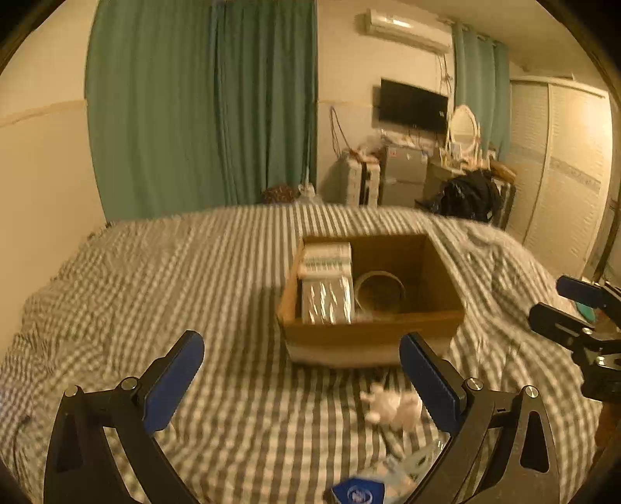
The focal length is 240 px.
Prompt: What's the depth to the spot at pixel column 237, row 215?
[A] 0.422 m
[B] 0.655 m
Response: B

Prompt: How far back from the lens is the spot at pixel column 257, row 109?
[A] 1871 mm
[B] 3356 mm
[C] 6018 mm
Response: A

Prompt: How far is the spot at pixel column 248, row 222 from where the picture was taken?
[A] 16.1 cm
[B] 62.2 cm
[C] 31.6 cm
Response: B

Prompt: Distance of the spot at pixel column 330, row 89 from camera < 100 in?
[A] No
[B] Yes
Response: B

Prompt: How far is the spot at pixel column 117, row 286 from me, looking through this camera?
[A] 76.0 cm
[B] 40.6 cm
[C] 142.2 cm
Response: B

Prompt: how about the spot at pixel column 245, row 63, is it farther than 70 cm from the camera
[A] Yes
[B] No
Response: A

